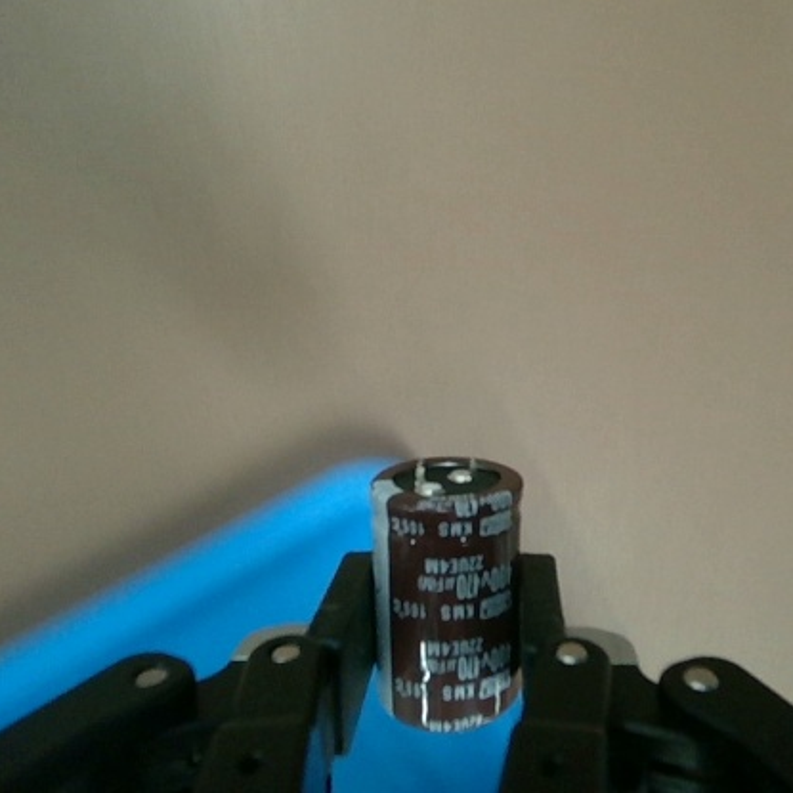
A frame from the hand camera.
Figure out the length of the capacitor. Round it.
5 cm
